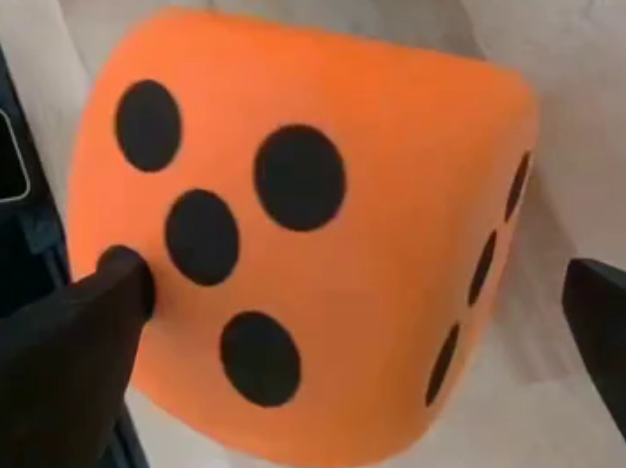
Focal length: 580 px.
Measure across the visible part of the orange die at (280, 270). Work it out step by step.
Real span ≈ 7.5 cm
Opposite edges: (246, 450), (326, 34)
Span in the image = √((326 − 246)² + (450 − 34)²) = 424 px
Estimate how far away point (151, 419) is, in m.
0.231
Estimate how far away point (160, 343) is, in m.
0.109
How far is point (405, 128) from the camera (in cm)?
8.8
